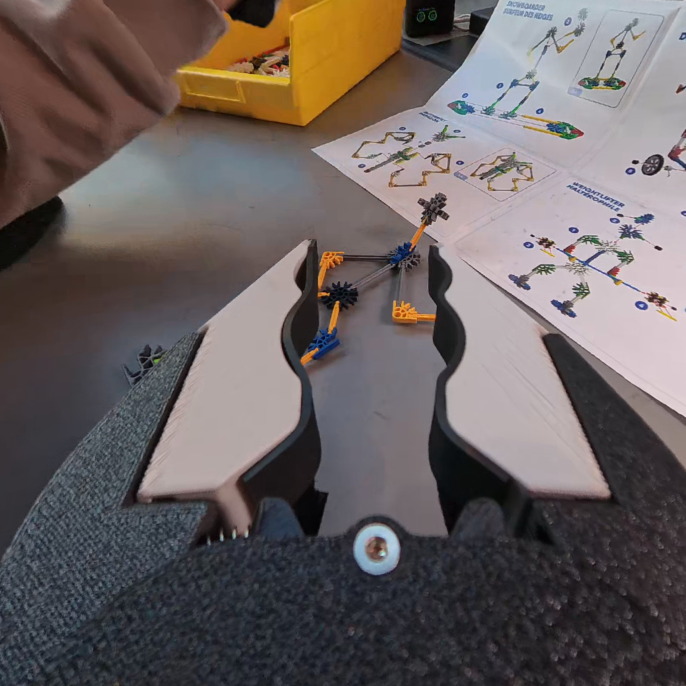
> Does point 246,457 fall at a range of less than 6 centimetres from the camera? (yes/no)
No
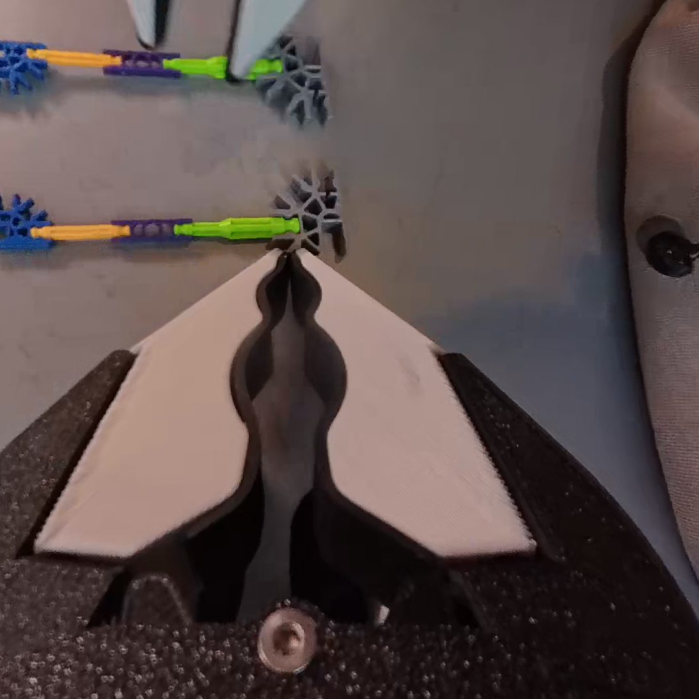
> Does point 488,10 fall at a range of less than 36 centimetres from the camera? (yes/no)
Yes
